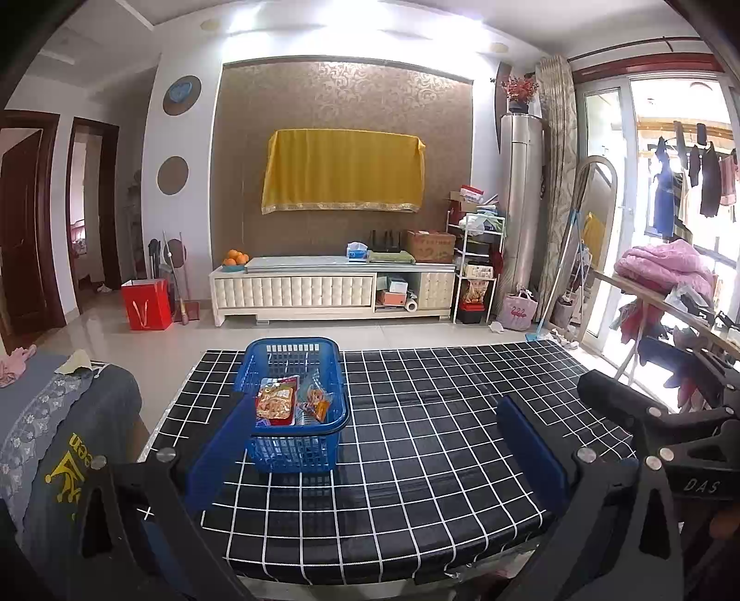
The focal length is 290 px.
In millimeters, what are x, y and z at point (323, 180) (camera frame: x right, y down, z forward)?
(-371, -938, 1858)

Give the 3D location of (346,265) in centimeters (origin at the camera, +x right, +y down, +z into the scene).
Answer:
(-19.3, -30.4, 186.1)

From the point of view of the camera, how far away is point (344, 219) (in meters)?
2.059

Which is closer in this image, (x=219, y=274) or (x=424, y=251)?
(x=219, y=274)

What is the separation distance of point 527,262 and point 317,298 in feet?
5.388

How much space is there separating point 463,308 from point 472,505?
1.815m

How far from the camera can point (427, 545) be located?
0.932 feet

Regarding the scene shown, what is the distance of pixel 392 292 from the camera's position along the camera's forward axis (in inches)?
78.34

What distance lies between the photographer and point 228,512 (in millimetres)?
297

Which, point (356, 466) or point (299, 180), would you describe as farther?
point (299, 180)

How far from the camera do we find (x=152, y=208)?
1663 millimetres

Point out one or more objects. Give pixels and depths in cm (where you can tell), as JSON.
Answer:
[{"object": "white TV cabinet", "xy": [333, 291], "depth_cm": 189.5}, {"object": "smaller clear packet", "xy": [317, 398]}, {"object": "cloth", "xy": [51, 430]}, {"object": "red bag", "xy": [147, 304], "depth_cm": 155.2}, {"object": "black grid-patterned table", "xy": [440, 463], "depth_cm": 43.3}, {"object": "orange snack packet", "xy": [276, 401], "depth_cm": 48.5}]

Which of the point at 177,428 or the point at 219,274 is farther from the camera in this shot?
the point at 219,274

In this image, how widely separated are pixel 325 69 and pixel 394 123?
0.733 m

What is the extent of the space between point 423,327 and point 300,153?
153.8cm

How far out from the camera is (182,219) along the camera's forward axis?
1770 millimetres

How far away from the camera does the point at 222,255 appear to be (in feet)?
6.533

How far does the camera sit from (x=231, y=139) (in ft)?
5.478
